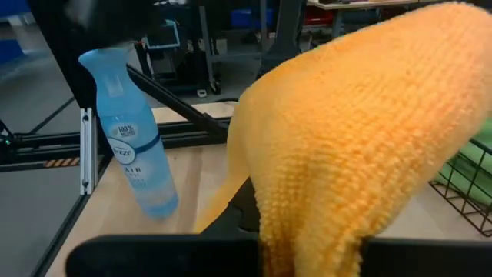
The yellow towel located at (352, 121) sits 5.3 centimeters from the gripper's fingertips.
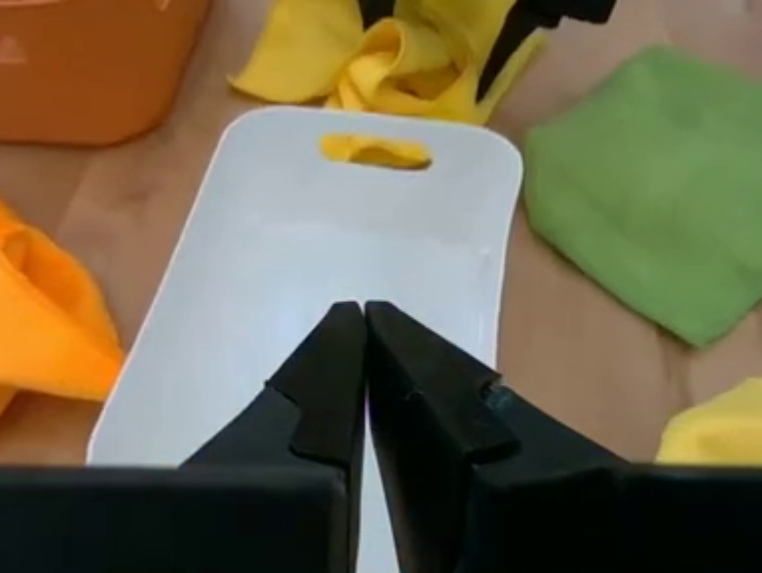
The green towel located at (707, 186) sits 31.1 centimeters from the gripper's fingertips.
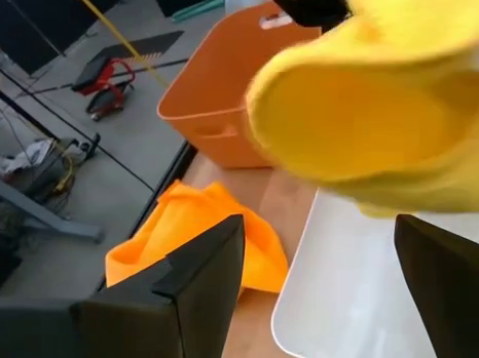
The orange plastic tub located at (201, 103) sits 44.6 centimeters from the gripper's fingertips.
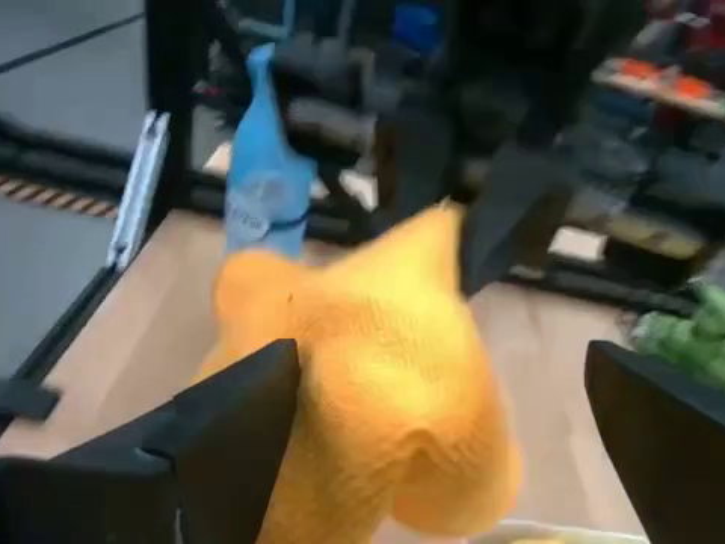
The ribbed orange microfiber cloth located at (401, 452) sits 2.3 centimeters from the gripper's fingertips.
